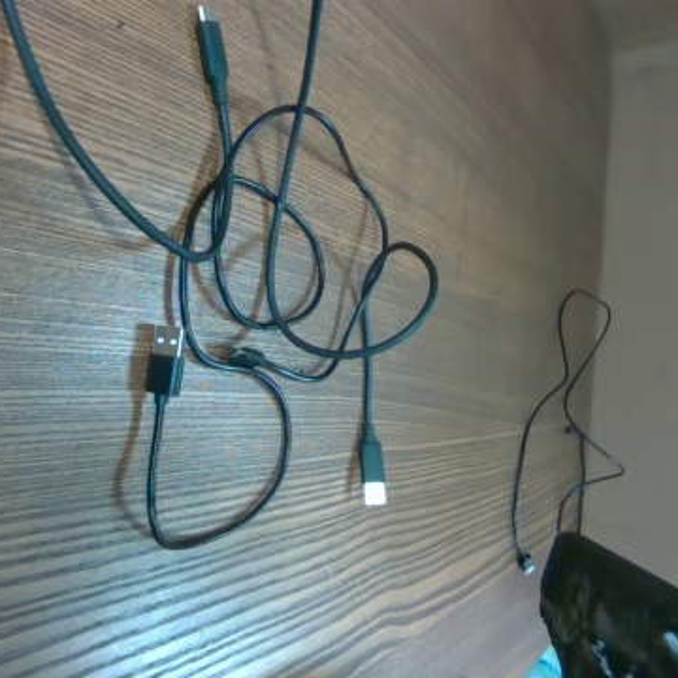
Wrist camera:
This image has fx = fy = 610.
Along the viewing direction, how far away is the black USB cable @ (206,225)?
27.7 centimeters
